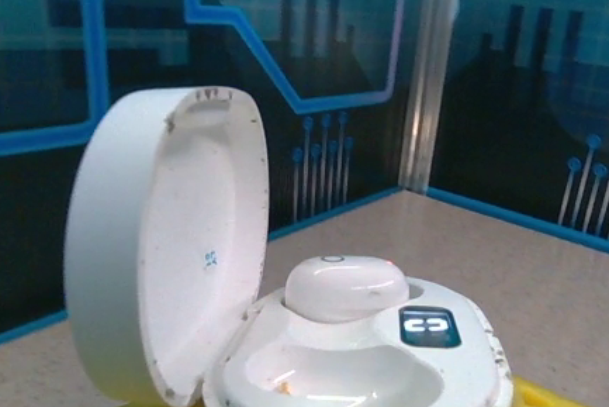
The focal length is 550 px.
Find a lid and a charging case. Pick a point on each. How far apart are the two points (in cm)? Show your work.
Lid: pixel (166, 228), depth ~ 7.7 cm
Charging case: pixel (355, 387), depth ~ 6.7 cm
Difference in the image plane ~ 3.3 cm
Depth difference = 7.7 - 6.7 = 1.0 cm
Straight-line distance = sqrt(difference in the image plane**2 + depth difference**2) = sqrt(3.3**2 + 1.0**2) = 3.4 cm
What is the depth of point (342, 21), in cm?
71.9
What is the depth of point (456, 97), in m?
0.89
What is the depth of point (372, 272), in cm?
8.7
